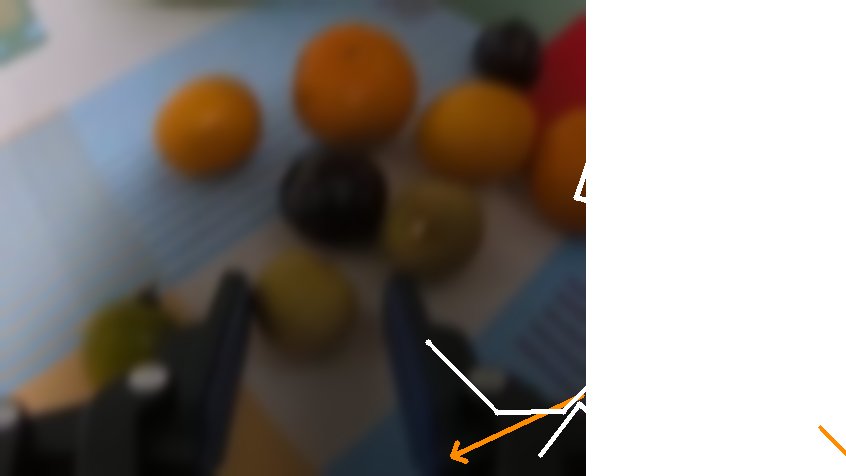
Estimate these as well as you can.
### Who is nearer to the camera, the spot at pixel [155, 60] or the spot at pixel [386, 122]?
the spot at pixel [386, 122]

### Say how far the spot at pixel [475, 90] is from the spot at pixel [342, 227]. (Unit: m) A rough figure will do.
0.06 metres

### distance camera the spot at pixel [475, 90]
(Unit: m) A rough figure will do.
0.14 metres

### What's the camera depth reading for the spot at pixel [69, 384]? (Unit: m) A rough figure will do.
0.13 metres

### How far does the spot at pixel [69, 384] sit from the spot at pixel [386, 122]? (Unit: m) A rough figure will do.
0.12 metres

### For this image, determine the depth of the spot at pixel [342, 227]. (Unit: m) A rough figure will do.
0.14 metres

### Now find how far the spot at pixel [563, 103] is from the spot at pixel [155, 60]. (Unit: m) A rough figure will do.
0.17 metres

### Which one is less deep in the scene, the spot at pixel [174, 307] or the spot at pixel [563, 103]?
the spot at pixel [174, 307]

